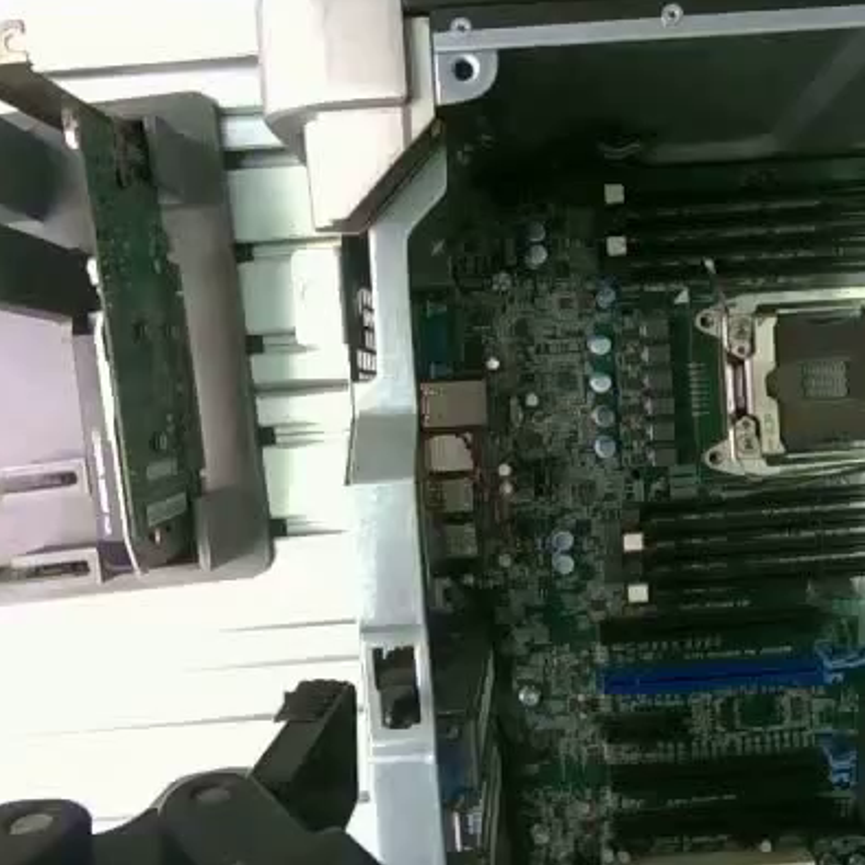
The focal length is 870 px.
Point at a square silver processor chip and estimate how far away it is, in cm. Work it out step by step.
Pixel: (826, 393)
Opposite edges: (817, 289), (829, 474)
Size in pixels = √((829 − 817)² + (474 − 289)²) = 185 px
Physical size ≈ 7.7 cm
Distance = focal length × physical size ÷ size in pixels = 870 × 7.7 ÷ 185 = 36.2 cm
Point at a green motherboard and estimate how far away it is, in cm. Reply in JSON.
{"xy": [690, 598], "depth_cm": 35.9}
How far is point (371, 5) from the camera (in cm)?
20.2
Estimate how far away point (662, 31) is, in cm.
20.4
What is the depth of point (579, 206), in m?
0.354
